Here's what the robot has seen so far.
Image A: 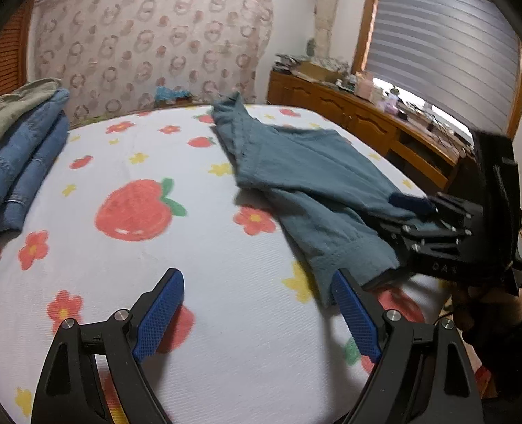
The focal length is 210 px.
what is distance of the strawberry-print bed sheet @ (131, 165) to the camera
The camera is 20.9cm from the strawberry-print bed sheet @ (131, 165).
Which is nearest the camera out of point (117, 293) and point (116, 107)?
Point (117, 293) is in front.
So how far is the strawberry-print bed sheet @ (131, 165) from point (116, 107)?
I get 194.3cm.
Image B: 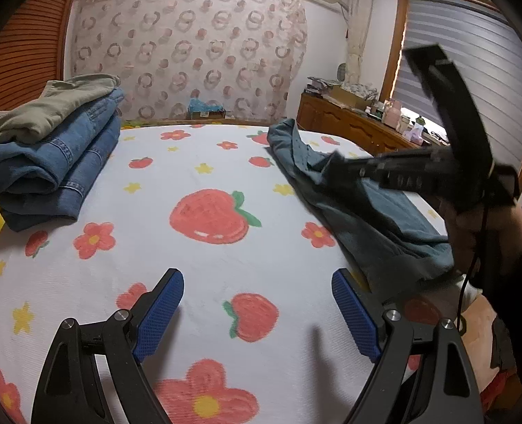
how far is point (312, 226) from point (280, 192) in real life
Roughly 6.2cm.
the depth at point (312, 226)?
Maybe 21.3cm.
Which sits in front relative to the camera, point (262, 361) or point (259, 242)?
Should be point (262, 361).
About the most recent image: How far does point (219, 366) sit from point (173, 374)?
The distance is about 2.8cm.
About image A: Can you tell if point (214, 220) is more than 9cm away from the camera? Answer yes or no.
yes
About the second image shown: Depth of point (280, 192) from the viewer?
About 25.3cm.
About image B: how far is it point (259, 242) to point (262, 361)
It comes to 10.0cm.
